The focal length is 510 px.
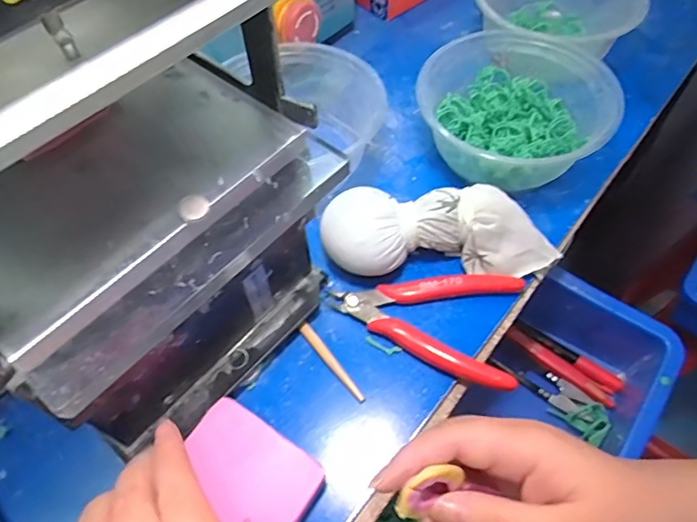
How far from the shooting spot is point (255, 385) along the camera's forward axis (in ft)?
1.024

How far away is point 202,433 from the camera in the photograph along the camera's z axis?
0.272m

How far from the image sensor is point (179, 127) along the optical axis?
8.78 inches

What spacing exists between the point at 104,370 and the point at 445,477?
149 millimetres

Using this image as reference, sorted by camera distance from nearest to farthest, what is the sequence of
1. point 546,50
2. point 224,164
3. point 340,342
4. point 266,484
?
point 224,164
point 266,484
point 340,342
point 546,50

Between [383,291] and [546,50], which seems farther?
[546,50]

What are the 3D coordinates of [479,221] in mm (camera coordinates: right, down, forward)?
(83, -25, 326)

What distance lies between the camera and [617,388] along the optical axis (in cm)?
43.2

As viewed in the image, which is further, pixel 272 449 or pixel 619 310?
pixel 619 310

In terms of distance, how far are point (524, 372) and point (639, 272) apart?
67.9cm

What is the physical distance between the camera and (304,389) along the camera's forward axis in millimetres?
309

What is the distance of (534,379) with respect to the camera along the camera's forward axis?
0.440 metres

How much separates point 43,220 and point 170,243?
5.2cm

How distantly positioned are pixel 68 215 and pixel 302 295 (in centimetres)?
15.8

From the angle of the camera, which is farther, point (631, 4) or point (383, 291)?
point (631, 4)

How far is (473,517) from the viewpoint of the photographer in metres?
0.223

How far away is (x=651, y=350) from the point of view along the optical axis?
0.398 meters

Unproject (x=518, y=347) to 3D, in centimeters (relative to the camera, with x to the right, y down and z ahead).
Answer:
(14.8, 7.6, 44.9)

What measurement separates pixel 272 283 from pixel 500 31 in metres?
0.270

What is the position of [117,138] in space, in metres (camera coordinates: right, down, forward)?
(-0.099, -0.053, 0.221)

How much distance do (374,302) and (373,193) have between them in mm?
73

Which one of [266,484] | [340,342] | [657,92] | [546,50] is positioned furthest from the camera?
[657,92]

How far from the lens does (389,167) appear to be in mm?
406
